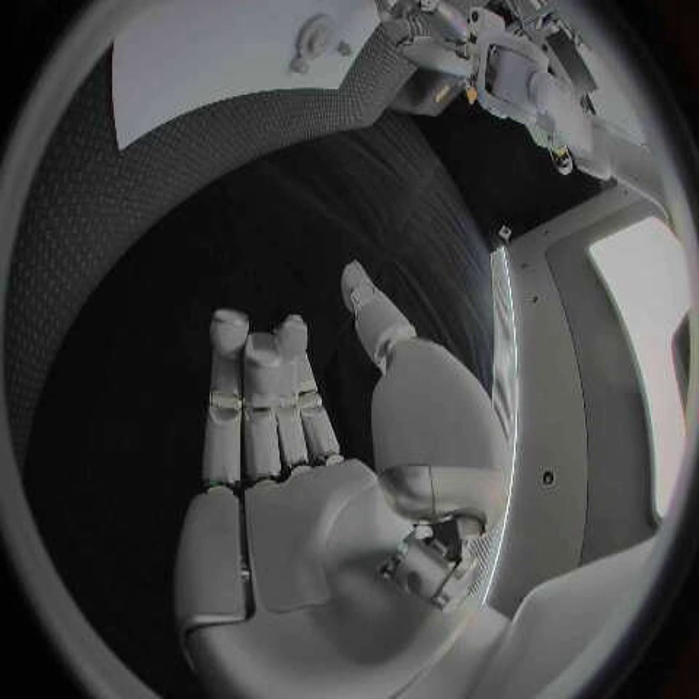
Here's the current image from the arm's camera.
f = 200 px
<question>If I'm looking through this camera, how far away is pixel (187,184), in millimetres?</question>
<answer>182</answer>
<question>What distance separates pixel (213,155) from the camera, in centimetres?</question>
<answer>18.8</answer>
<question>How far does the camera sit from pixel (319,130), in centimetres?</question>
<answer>37.3</answer>
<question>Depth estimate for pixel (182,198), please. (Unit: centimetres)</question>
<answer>19.3</answer>
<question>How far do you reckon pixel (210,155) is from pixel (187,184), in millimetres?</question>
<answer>46</answer>
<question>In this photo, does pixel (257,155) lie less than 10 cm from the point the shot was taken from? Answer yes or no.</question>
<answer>No</answer>
